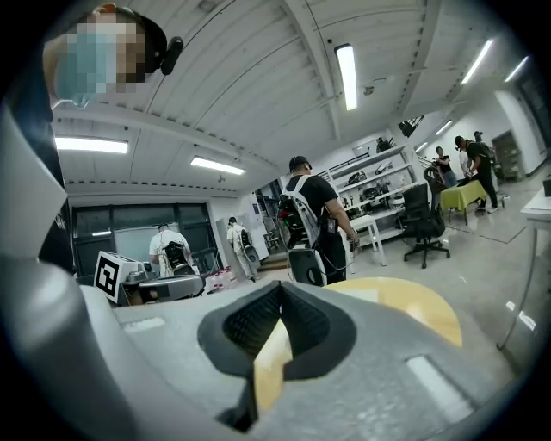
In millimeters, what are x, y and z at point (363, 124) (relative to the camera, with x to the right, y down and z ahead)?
(2295, -2498, 2681)

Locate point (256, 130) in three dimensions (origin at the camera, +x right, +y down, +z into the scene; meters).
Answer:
(-0.429, -1.661, 2.201)

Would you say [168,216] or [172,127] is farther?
[168,216]

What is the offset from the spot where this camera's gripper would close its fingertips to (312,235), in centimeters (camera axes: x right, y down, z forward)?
(25.4, 7.9, 79.9)

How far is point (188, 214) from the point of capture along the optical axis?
353.0 centimetres

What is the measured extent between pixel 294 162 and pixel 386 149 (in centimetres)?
271.2

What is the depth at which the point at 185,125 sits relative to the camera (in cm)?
147.7

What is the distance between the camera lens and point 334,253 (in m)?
0.950

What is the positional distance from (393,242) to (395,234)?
169mm

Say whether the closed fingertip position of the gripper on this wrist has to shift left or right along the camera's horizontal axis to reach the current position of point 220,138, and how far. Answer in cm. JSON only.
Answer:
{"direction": "left", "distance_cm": 106.1}

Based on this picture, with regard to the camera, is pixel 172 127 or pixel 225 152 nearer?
pixel 172 127

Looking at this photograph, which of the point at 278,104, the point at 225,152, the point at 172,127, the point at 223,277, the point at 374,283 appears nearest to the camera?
the point at 374,283

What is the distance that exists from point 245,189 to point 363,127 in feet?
14.241

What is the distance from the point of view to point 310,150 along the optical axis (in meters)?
3.547

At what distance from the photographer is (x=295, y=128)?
246.3cm

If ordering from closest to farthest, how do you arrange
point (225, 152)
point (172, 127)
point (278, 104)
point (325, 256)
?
point (325, 256), point (172, 127), point (278, 104), point (225, 152)

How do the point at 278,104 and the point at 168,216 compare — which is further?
the point at 168,216

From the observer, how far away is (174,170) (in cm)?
234.3

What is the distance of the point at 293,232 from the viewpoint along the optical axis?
1072 mm

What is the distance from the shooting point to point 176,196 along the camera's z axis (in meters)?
2.989

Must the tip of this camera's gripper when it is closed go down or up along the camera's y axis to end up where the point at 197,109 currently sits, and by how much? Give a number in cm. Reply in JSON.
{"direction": "up", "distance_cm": 155.7}

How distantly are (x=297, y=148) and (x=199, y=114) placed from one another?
2.529 metres

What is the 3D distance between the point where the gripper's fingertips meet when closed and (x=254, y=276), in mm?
3544

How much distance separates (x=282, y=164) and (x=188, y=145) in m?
2.725

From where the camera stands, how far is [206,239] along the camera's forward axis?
3.821 meters

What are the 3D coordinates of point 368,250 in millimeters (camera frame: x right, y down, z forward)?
(1971, 723, 2454)

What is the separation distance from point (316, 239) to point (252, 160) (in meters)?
2.624
